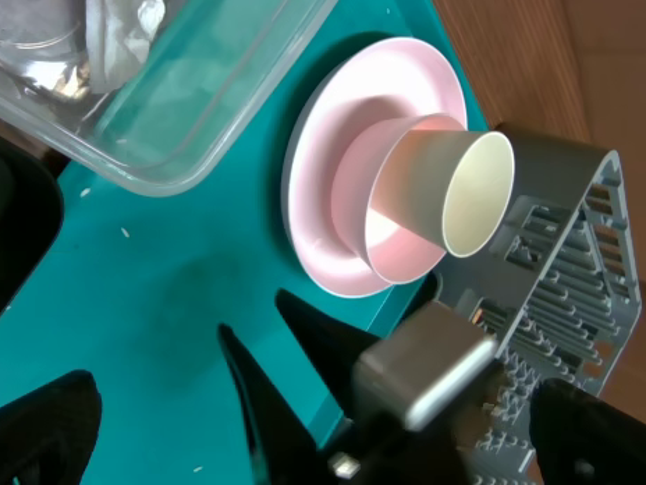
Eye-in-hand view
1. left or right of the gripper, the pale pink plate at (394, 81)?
right
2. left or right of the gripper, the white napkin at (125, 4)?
left
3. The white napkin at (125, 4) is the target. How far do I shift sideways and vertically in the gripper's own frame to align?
left 7.0 cm, then up 7.5 cm
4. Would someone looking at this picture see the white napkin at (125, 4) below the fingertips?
no
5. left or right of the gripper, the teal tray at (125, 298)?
left
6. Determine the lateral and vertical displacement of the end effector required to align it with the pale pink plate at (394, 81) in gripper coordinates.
right 5.3 cm, then up 3.0 cm
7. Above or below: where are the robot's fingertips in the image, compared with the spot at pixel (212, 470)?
above
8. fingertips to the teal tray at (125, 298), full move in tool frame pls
left 10.4 cm, then down 6.8 cm, then forward 13.5 cm
